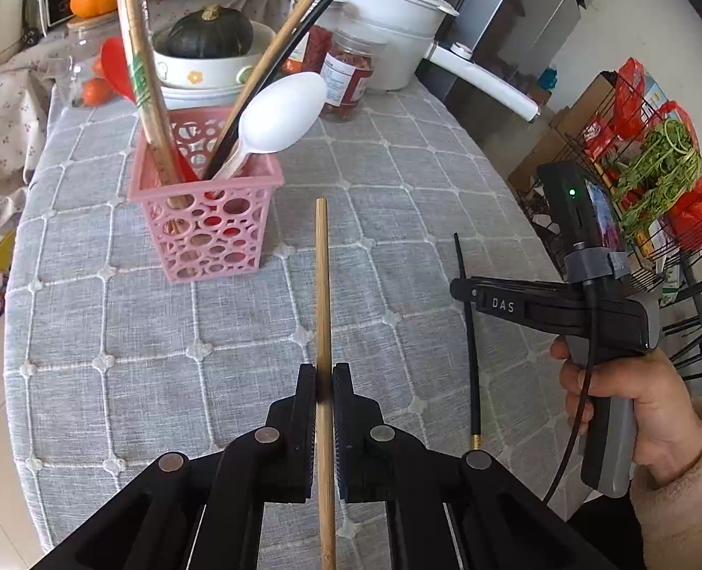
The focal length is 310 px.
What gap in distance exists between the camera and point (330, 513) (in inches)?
4.34

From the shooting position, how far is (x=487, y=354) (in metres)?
0.258

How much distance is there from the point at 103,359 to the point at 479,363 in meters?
0.295

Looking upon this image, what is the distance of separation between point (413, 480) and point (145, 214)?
160 millimetres

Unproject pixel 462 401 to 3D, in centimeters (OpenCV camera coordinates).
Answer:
(9.2, 9.3, 22.8)

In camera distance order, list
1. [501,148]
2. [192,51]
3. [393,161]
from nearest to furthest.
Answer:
[192,51] → [393,161] → [501,148]

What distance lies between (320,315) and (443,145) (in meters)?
0.368

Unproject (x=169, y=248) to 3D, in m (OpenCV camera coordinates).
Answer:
(-0.108, -0.023, 0.164)

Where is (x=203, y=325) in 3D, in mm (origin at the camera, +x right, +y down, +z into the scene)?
(-100, 28, 194)

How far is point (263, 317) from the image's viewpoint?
0.212 meters

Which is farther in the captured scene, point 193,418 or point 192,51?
point 192,51

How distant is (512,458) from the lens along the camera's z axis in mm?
215

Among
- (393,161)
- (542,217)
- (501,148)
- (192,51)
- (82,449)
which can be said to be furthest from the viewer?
(501,148)

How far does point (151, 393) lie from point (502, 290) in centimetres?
23.3

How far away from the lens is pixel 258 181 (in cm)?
14.0

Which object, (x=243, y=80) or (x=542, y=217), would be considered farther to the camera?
(x=542, y=217)

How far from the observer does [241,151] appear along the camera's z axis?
15.5 centimetres

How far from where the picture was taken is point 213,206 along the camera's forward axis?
0.152 meters

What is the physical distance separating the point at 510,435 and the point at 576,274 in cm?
15.9

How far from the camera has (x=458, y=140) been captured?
41.9 centimetres

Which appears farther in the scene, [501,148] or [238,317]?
[501,148]

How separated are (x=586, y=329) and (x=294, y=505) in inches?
7.96

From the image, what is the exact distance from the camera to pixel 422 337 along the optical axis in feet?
0.805
